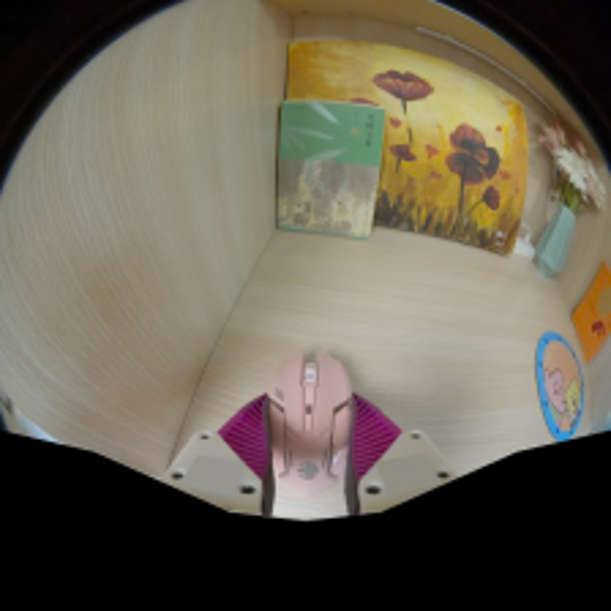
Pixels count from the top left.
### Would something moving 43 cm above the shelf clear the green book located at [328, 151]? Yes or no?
yes

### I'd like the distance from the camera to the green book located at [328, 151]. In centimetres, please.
Looks like 31.7 cm.

